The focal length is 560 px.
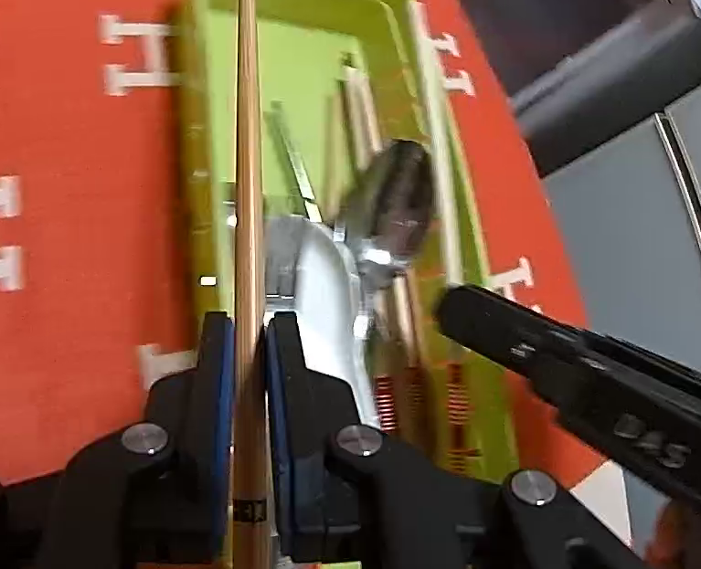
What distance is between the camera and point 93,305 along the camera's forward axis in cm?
19.0

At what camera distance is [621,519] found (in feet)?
1.07

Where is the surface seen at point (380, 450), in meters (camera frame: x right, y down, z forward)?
(0.005, 0.024, 0.080)

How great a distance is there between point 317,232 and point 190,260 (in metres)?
0.05

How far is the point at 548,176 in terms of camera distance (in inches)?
26.80

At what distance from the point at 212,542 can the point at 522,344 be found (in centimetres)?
13.0

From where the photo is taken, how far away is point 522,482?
0.242 feet

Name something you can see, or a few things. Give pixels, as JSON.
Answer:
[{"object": "bamboo chopstick", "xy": [250, 120]}]

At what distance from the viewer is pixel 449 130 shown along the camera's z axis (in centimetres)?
24.5

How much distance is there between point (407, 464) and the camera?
78 mm

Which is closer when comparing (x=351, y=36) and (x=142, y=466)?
(x=142, y=466)

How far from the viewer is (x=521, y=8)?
62.6cm

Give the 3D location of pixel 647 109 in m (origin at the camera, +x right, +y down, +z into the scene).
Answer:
(0.377, -0.194, 0.603)

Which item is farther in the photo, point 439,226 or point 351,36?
point 351,36

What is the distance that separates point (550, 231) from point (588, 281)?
35.6 centimetres

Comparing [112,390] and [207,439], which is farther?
[112,390]

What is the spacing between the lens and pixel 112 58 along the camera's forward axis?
213mm

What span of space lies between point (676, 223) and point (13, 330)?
0.62 m
